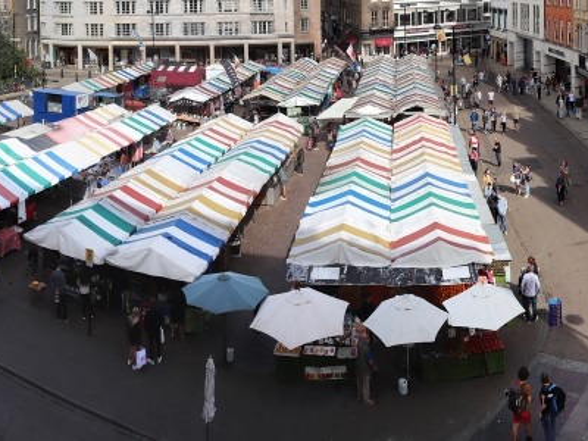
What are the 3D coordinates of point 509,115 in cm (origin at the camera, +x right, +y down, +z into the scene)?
(1170, -572, 6457)

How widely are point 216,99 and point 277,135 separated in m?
24.3

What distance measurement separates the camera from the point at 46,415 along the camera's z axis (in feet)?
66.6

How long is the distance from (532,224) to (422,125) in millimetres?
7890

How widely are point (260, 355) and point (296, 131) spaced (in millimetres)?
22343

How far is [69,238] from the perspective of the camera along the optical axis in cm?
2611

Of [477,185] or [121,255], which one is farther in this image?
[477,185]

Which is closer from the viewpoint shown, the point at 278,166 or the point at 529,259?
the point at 529,259

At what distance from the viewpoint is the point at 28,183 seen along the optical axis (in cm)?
3403

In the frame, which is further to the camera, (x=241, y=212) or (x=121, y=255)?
(x=241, y=212)

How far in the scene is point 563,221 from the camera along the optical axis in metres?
36.5

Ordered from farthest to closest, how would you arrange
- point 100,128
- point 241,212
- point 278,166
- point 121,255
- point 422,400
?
point 100,128
point 278,166
point 241,212
point 121,255
point 422,400

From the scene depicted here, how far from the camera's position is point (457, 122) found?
205ft

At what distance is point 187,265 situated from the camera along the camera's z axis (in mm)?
24772

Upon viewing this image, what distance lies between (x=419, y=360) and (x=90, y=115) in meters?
27.5

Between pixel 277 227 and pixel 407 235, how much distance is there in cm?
1029

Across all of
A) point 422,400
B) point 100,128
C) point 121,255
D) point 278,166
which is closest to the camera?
point 422,400

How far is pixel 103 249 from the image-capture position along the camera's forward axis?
2624 cm

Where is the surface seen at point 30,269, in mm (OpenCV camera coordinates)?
(-6594, 1231, 29300)

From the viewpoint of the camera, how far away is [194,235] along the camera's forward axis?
26679 millimetres

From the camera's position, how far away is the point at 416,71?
7107 centimetres

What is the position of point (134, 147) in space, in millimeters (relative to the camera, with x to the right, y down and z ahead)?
(-6355, -2898, 46831)

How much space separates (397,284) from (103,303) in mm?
6816
